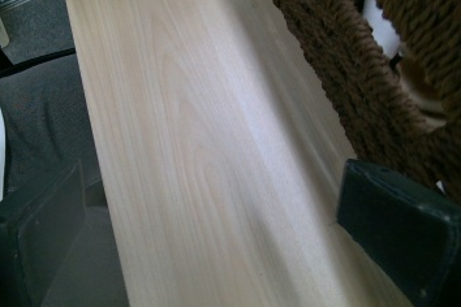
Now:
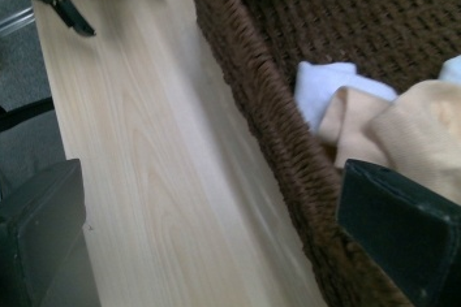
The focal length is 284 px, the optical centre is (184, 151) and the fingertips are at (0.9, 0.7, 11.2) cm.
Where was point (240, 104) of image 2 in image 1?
[294, 23]
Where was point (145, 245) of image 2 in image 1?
[173, 182]
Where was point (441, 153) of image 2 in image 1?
out of view
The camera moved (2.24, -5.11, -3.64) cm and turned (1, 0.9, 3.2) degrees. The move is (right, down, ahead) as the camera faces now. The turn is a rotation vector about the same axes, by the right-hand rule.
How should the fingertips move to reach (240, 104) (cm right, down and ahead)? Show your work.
Same point in image 1: (294, 23)
Lens distortion: small
With the camera's turn undone = (294, 23) rotated by (-1, -0.9, -3.2) degrees = (281, 24)
Parallax in y = 24 - 104 = -80 px
Pixels from centre = 24 - 151 = -127 px
Depth = (focal length · move down - pixels from centre · move ahead) / parallax = (284 · (-5.11) - (-127) · (-3.64)) / (-80) = (-1451.24 - 462.28) / (-80) = -1913.52 / (-80) = 23.9 cm
Right of the camera = (x - centre x) · depth / focal length = (240 - 184) · 23.9 / 284 = 4.7 cm
Down from the camera = (y - centre y) · depth / focal length = (104 - 151) · 23.9 / 284 = -4.0 cm
Offset = (right, down, depth) - fingertips = (4.7, -4.0, 23.9) - (0.9, 0.7, 11.2) = (3.8, -4.7, 12.7) cm
If I closed now, would that point be between the fingertips? no
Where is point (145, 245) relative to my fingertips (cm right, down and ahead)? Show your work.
Same point in image 1: (173, 182)
Lens distortion: small
With the camera's turn undone = (173, 182) rotated by (-1, -0.9, -3.2) degrees = (170, 188)
Parallax in y = 188 - 245 = -57 px
Pixels from centre = 188 - 151 = 37 px
Depth = (focal length · move down - pixels from centre · move ahead) / parallax = (284 · (-5.11) - 37 · (-3.64)) / (-57) = (-1451.24 - (-134.68)) / (-57) = -1316.56 / (-57) = 23.1 cm
Right of the camera = (x - centre x) · depth / focal length = (145 - 184) · 23.1 / 284 = -3.2 cm
Down from the camera = (y - centre y) · depth / focal length = (245 - 151) · 23.1 / 284 = 7.6 cm
Offset = (right, down, depth) - fingertips = (-3.2, 7.6, 23.1) - (0.9, 0.7, 11.2) = (-4.1, 6.9, 11.9) cm
If I closed now, would that point be between the fingertips? no
